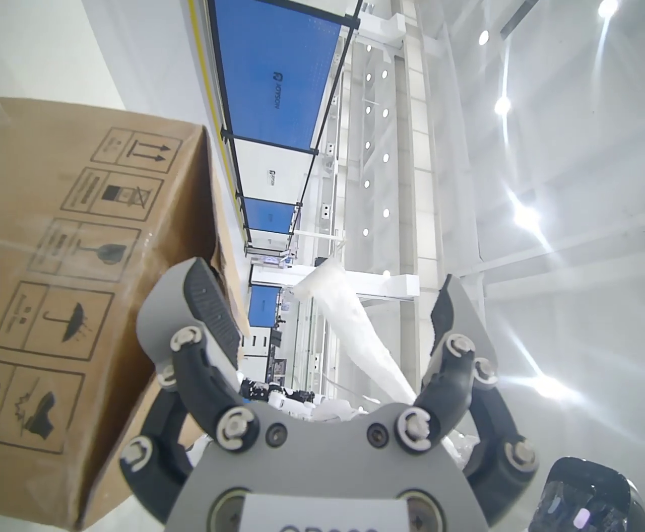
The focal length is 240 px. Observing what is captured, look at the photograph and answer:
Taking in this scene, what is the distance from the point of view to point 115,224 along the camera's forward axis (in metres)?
0.13

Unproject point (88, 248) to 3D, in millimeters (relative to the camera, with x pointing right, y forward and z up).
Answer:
(-125, 119, 9)

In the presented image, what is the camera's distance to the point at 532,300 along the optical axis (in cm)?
417.6

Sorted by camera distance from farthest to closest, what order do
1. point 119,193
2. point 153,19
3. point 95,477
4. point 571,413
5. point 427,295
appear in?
point 427,295
point 571,413
point 153,19
point 119,193
point 95,477

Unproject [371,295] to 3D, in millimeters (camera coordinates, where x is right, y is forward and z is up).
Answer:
(1380, 7859, -970)

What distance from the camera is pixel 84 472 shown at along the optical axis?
3.34 inches

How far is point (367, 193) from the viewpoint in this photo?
9.59 m

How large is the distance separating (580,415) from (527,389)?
0.99 meters

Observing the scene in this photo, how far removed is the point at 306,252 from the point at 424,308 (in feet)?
14.30

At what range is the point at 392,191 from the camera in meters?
9.16

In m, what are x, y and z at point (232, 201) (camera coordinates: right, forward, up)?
(-1.578, 3.910, 1.067)

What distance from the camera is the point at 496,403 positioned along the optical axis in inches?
2.96

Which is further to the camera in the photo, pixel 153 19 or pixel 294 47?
pixel 294 47

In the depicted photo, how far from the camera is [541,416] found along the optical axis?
12.069 feet

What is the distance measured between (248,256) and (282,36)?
559.8 cm

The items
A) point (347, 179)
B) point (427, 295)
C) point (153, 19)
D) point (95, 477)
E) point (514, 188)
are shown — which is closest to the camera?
point (95, 477)

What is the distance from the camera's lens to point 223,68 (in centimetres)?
205.1

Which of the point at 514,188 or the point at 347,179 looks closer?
the point at 514,188

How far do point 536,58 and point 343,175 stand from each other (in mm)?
6320

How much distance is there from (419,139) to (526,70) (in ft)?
14.46

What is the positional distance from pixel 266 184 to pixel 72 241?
3924mm

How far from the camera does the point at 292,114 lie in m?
2.46

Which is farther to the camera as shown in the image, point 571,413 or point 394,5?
point 394,5
